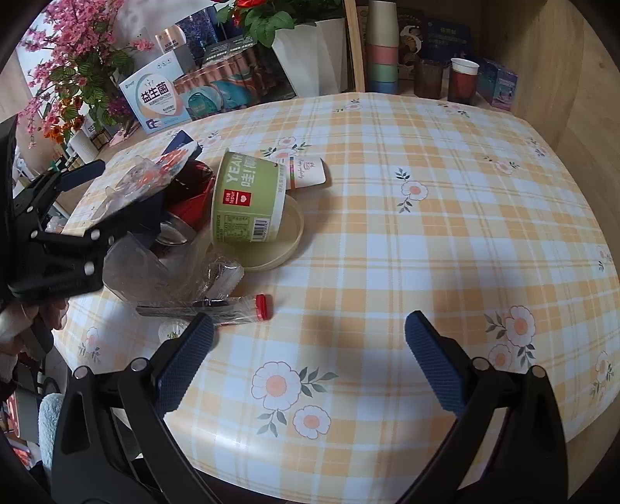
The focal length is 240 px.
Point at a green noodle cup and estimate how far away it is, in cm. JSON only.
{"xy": [250, 186], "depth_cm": 17.0}
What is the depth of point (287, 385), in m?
0.158
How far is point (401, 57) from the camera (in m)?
0.446
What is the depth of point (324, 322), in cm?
18.1
